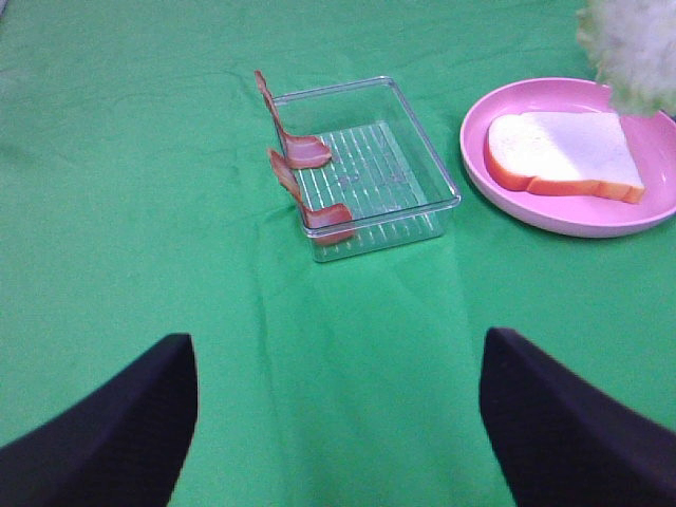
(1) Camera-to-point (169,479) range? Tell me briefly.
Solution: 0.104 m, roughly.
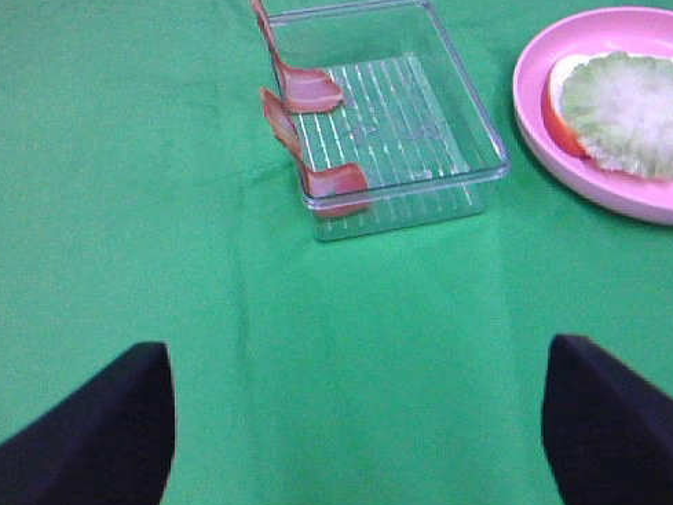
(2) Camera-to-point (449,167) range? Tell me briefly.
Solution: 0.484 m, roughly.
